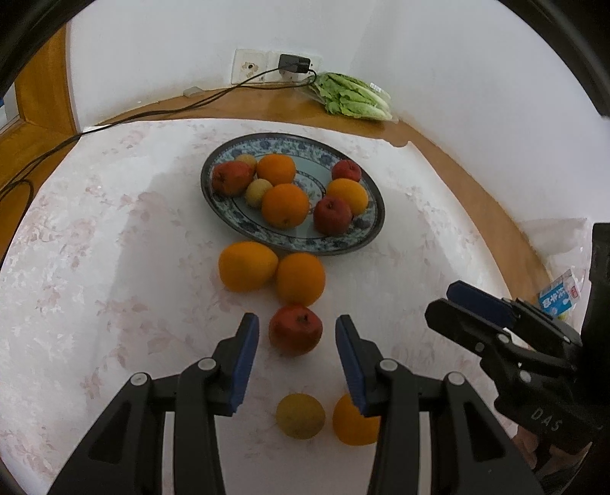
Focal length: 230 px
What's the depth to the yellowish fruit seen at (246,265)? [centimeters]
13.5 cm.
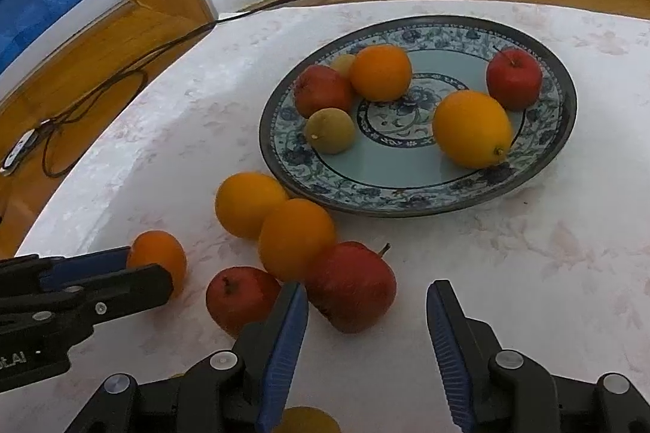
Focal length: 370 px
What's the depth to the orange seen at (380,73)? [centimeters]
18.8 cm.
